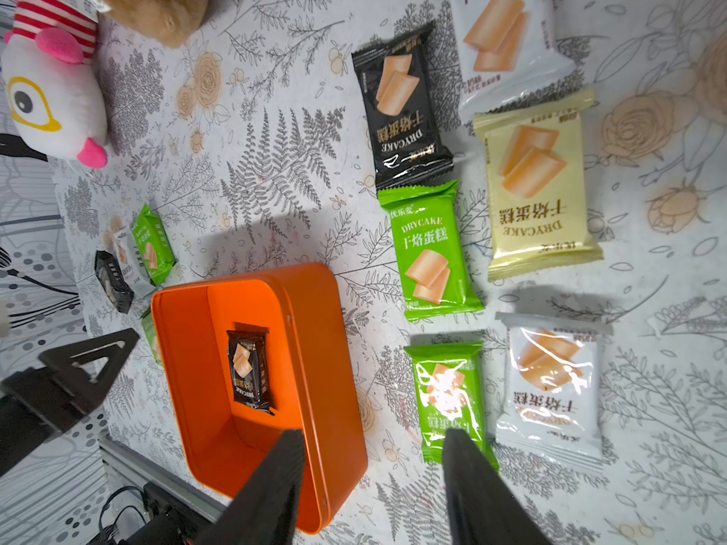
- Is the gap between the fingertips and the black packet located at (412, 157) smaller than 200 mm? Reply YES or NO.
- YES.
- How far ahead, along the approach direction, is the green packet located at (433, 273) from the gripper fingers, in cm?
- Approx. 10.8 cm.
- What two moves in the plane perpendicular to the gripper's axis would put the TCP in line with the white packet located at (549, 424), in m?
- Go 0.097 m right and 0.060 m down.
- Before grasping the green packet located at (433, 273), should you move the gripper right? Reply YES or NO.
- YES.
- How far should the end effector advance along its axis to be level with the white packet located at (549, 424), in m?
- Around 0.056 m to go.
